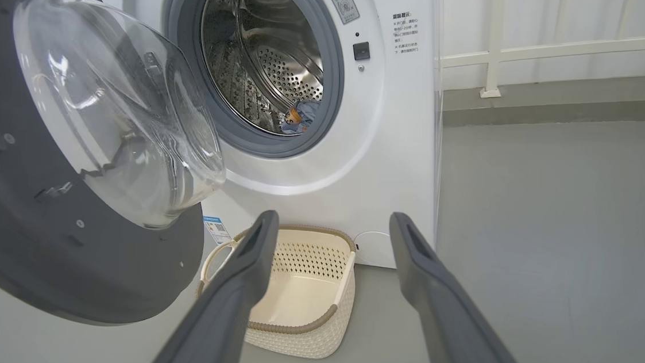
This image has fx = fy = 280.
Tell me which of the point at (473, 132) and the machine located at (400, 138) sits nearer to the lens. Answer in JSON.
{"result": "machine located at (400, 138)"}
I need the actual distance from the point at (528, 340) to the point at (344, 10), not the on-screen one. Use cm. No need to be exact. Answer in JSON.
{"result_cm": 56}
How far is the point at (173, 8) from me, looking through this camera, in cm? No need to be exact. Answer in JSON.
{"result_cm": 42}
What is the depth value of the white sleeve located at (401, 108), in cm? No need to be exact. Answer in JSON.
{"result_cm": null}
